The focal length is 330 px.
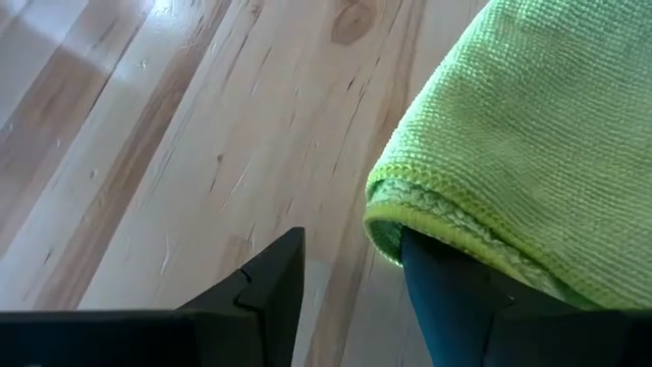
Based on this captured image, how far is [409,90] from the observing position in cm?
12.6

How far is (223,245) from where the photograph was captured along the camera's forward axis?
0.382 ft

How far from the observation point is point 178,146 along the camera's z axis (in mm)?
133

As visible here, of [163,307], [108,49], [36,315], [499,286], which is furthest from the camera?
[108,49]

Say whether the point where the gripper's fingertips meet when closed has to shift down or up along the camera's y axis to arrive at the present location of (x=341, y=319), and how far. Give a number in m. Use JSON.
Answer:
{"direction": "down", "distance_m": 0.022}

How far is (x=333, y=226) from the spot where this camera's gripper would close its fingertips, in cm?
1.0

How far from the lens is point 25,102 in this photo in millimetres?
155

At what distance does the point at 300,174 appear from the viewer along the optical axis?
0.121m

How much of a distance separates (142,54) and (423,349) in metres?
0.169

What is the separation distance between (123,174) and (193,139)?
0.032 meters

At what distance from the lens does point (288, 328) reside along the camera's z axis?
0.079m

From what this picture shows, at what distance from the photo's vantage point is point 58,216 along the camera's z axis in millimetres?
131

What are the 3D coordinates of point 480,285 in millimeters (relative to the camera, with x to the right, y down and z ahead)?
(31, 20, 67)

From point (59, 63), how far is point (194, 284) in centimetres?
13.6

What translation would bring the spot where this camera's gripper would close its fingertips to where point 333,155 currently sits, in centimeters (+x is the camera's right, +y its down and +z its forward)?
(-0.8, -3.0, 1.2)

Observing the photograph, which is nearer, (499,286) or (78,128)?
(499,286)

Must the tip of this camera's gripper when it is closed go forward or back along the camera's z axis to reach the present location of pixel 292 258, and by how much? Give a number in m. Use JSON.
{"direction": "back", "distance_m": 0.029}

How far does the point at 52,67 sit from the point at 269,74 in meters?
0.113

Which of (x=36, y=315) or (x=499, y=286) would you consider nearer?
(x=36, y=315)

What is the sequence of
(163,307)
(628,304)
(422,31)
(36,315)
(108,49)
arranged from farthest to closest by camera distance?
(108,49) → (422,31) → (163,307) → (628,304) → (36,315)

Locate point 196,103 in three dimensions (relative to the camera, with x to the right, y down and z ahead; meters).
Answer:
(-0.056, -0.035, 0.139)

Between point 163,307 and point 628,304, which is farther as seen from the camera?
point 163,307

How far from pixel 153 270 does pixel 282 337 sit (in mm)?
69

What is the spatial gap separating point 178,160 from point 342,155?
6.6 centimetres

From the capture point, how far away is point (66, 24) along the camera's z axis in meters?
0.169

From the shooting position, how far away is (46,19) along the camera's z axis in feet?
0.566

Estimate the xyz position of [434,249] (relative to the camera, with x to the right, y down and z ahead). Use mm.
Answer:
(28, 16, 87)
